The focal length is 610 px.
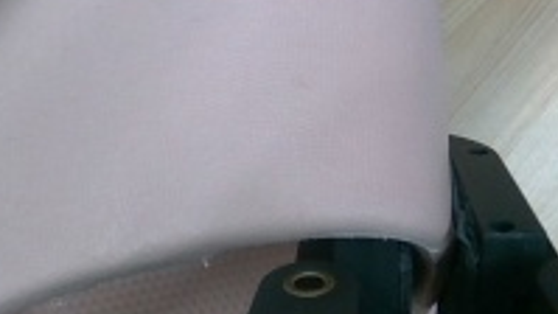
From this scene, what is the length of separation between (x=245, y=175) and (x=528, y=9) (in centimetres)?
19.2

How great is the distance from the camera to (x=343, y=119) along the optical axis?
0.316 ft

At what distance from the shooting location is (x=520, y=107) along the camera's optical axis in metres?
0.24

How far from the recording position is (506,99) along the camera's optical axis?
0.783ft

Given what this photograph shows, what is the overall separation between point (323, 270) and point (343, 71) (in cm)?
3.3

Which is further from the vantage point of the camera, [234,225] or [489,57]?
[489,57]

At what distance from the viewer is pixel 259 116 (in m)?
0.10

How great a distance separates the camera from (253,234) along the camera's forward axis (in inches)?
3.59

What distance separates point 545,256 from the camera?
0.08m

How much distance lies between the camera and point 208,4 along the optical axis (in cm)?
10.5

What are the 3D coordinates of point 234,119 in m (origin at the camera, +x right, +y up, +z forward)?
(-0.006, 0.006, 0.097)

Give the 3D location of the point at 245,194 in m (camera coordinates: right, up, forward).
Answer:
(-0.005, -0.006, 0.093)

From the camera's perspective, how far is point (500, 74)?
0.24m

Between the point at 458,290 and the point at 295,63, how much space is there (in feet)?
0.14

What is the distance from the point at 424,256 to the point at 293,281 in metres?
0.03

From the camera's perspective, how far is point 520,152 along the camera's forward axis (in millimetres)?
237

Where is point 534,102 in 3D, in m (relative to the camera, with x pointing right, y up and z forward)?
(0.104, 0.023, 0.238)

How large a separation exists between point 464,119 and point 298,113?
159 millimetres
